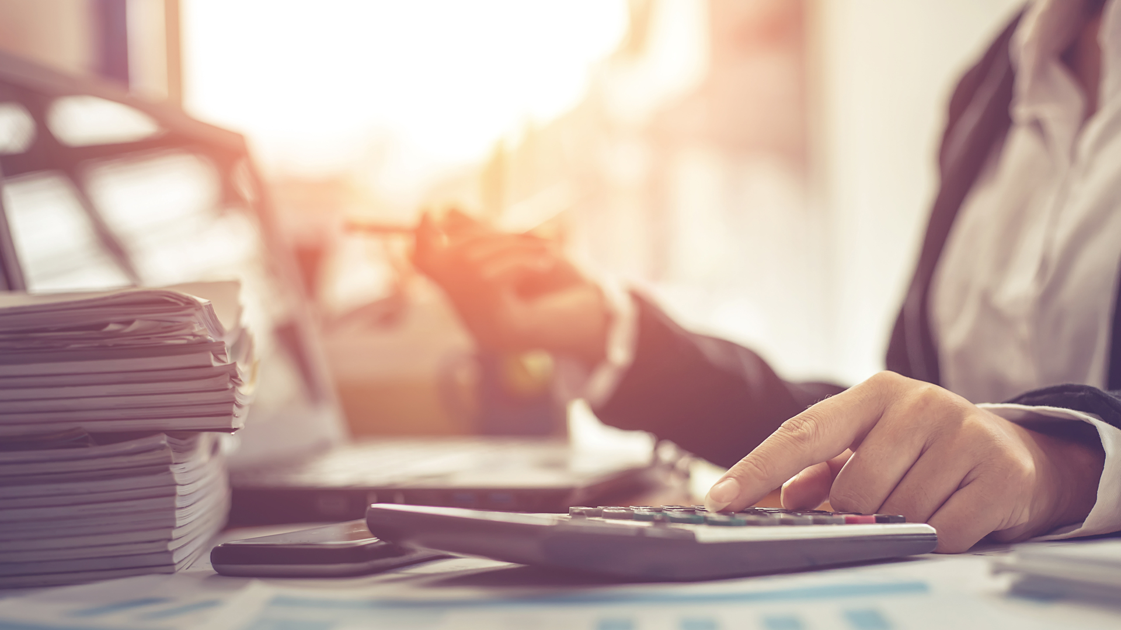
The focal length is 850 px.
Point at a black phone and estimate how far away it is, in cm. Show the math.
Pixel: (314, 553)
Opposite edges: (211, 557), (446, 555)
Span in the image = √((446 - 211)² + (557 - 555)²) = 235 px
True span ≈ 7.6 cm
Distance = focal length · true span / span in the image = 850 · 7.6 / 235 = 27.5 cm
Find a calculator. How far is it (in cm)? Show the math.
Pixel: (657, 539)
Opposite edges: (370, 530), (935, 543)
Span in the image = √((935 - 370)² + (543 - 530)²) = 565 px
True span ≈ 16.4 cm
Distance = focal length · true span / span in the image = 850 · 16.4 / 565 = 24.7 cm
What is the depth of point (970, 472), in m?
0.31
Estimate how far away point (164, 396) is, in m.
0.30
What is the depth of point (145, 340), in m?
0.30
